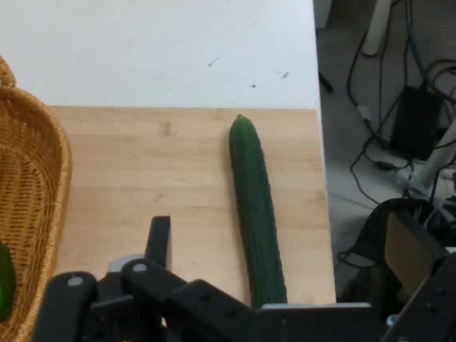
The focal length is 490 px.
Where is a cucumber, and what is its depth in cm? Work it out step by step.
Position in the image: (256, 213)
Opposite edges: (238, 213), (273, 208)
Apparent span = √((273 - 238)² + (213 - 208)²) = 35 px
Real span ≈ 3.7 cm
Depth = focal length × real span / apparent span = 490 × 3.7 / 35 = 51.8 cm
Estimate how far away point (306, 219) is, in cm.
54.2
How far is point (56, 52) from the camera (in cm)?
69.5
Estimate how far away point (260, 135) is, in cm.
60.3
